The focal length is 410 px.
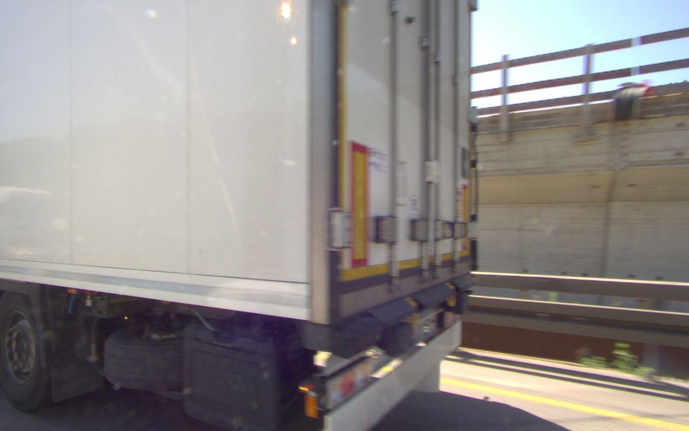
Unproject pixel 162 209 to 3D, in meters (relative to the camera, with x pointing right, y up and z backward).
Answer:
(-1.02, 0.03, -2.26)

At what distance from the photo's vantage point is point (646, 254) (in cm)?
838

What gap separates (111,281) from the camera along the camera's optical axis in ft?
7.72

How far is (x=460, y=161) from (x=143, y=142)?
1876 millimetres

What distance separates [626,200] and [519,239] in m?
2.10

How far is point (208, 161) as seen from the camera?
6.86 ft

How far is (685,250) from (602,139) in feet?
8.70

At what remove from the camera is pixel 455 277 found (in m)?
2.50

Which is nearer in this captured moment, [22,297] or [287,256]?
[287,256]

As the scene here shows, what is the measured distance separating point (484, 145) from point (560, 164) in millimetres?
5996

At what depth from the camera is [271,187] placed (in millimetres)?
1872

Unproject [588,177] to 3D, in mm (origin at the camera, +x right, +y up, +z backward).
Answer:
(4641, 694, -8041)

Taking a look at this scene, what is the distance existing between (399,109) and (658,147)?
784 centimetres

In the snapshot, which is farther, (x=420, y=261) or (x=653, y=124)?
(x=653, y=124)

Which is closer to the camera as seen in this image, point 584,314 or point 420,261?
point 420,261

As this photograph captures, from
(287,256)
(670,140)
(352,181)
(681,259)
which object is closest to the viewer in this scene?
(352,181)

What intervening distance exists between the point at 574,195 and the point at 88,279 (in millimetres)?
8917

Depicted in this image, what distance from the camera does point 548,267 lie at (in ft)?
30.2

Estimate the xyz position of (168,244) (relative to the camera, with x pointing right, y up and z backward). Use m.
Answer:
(-0.98, -0.15, -2.22)

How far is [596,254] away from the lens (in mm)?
8763

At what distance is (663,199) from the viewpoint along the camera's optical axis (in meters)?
8.17

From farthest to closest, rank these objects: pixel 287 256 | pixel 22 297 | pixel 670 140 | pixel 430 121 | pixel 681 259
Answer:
pixel 681 259
pixel 670 140
pixel 22 297
pixel 430 121
pixel 287 256

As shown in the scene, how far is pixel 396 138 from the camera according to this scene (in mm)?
1617
